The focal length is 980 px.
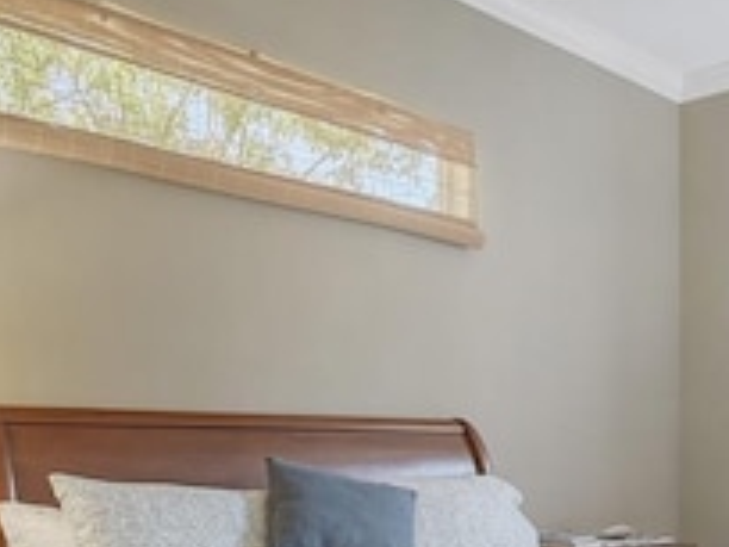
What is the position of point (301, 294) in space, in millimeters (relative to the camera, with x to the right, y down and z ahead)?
(-176, 81, 3405)

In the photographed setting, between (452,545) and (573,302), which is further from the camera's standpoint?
(573,302)

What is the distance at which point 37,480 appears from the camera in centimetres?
271

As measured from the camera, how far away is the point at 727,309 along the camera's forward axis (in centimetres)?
436

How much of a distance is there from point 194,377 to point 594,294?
6.16 feet

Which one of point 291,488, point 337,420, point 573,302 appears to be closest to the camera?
point 291,488

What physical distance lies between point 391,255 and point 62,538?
157 centimetres

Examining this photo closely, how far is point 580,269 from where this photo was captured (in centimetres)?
422

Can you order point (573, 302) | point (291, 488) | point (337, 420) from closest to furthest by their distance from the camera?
point (291, 488) < point (337, 420) < point (573, 302)

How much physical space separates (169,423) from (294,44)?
1.31 m

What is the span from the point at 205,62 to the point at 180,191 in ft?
1.30

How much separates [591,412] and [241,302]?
1687 mm

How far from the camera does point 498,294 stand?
3.93 m

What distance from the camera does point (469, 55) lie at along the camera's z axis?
3944mm

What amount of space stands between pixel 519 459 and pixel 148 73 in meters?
1.90

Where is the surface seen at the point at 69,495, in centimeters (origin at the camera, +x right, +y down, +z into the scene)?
(-67, 54, 253)

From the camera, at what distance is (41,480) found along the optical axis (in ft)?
8.89

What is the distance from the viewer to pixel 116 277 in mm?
3066

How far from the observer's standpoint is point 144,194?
3.16 m

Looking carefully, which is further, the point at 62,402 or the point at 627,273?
the point at 627,273

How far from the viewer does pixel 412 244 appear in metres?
3.69

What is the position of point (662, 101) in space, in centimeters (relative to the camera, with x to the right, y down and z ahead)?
(144, -84, 466)

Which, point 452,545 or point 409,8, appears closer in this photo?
point 452,545
